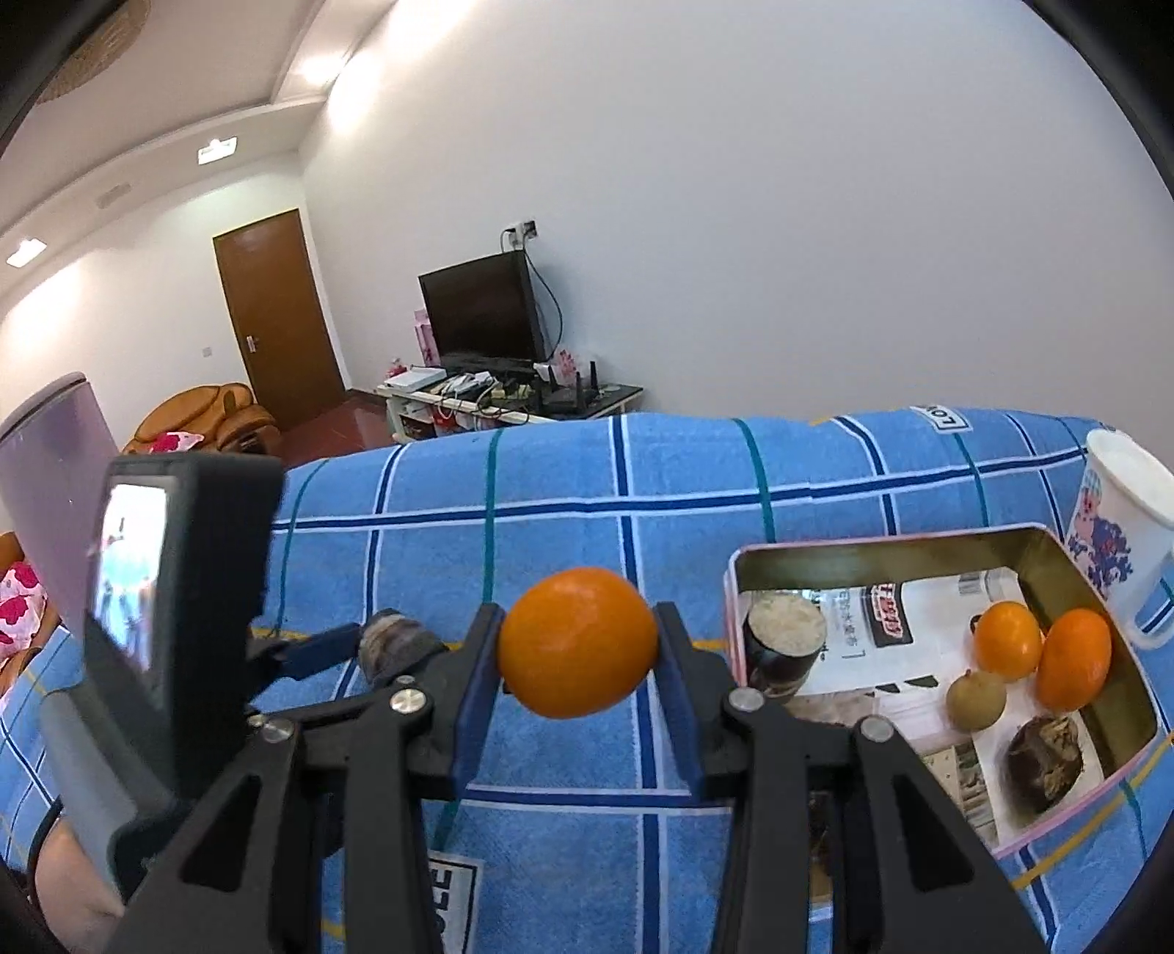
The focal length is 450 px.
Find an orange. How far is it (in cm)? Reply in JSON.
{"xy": [577, 643], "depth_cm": 9.3}
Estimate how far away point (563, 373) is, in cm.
152.9
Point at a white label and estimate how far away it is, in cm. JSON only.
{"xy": [947, 422], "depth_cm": 21.9}
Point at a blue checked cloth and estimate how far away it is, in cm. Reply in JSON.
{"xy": [577, 842], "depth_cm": 12.7}
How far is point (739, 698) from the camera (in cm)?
7.4
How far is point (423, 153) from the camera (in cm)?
167.6
